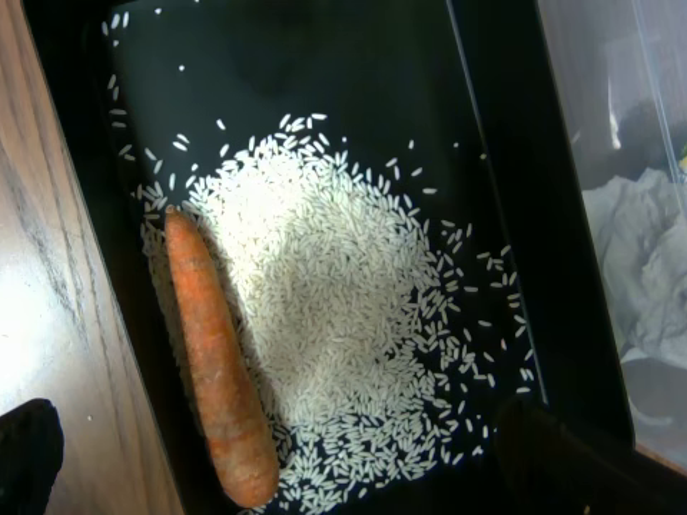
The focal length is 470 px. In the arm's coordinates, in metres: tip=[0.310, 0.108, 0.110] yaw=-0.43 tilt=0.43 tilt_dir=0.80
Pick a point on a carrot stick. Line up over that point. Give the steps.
Carrot stick: pixel (241, 448)
Spot straight below the gripper: (236, 326)
Offset right in the image ≈ 0.002 m
Offset up in the image ≈ -0.047 m
Image right, in the arm's axes = (cos(yaw), sin(yaw)) = (cos(-0.43), sin(-0.43)) = (0.909, -0.417)
Image up, in the arm's axes = (-sin(yaw), cos(yaw)) = (0.417, 0.909)
Move = offset right * image right + offset up * image up = 0.002 * (0.909, -0.417) + (-0.047) * (0.417, 0.909) = (-0.018, -0.044) m
New position = tip + move = (0.310, 0.108) + (-0.018, -0.044) = (0.292, 0.064) m
Distance to move = sqrt((-0.018)^2 + (-0.044)^2) = 0.048 m
Lined up before moving (within 0.02 m)? 0.048 >= 0.02, so no
